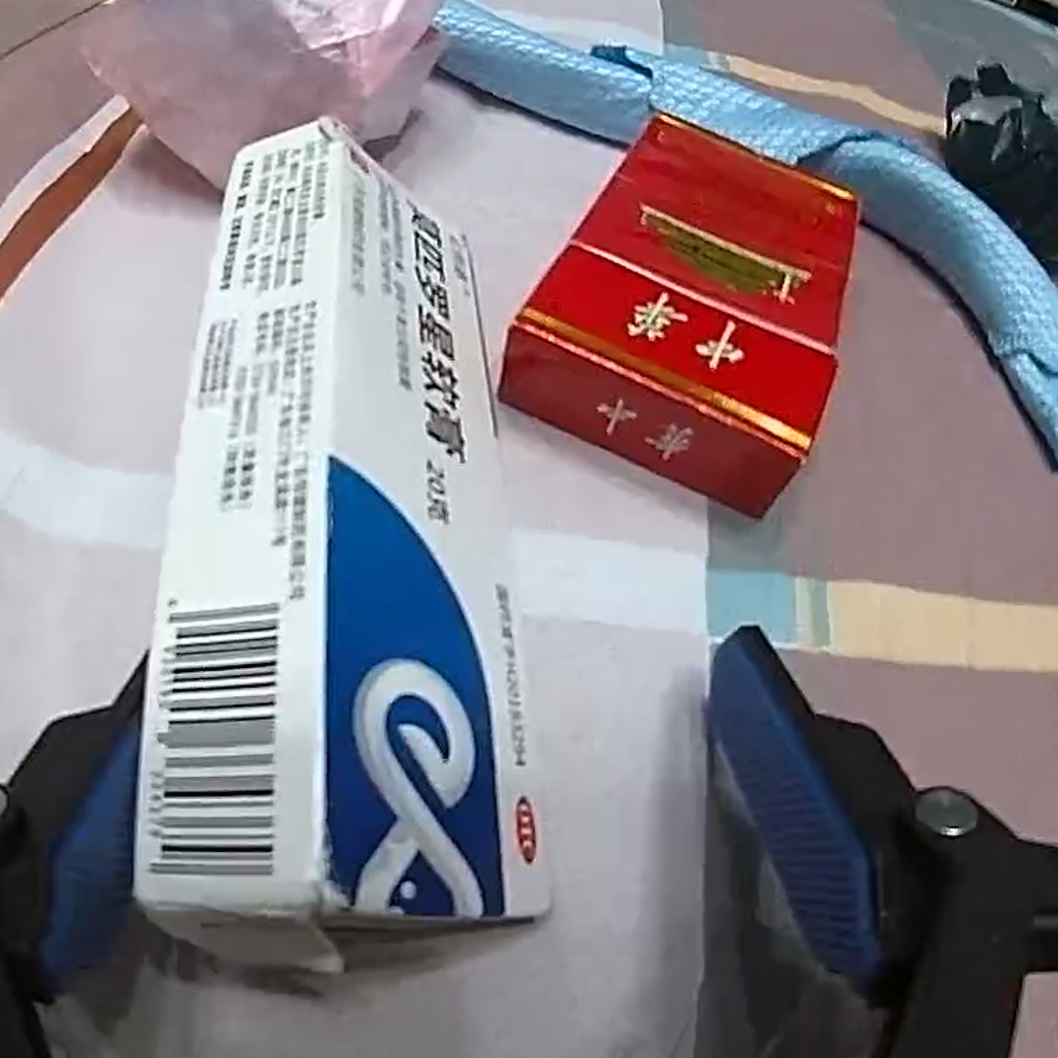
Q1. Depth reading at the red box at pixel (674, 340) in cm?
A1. 14.9

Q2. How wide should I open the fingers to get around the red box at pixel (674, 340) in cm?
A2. 5.6

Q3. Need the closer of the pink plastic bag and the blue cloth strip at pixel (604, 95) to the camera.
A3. pink plastic bag

